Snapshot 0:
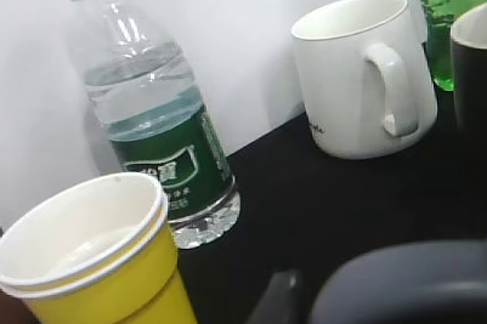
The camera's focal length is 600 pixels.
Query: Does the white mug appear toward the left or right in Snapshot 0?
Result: right
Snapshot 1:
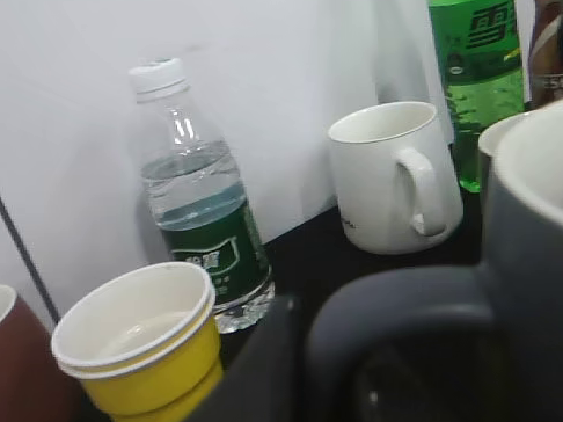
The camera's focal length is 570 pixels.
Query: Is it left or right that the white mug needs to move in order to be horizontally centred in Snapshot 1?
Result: left
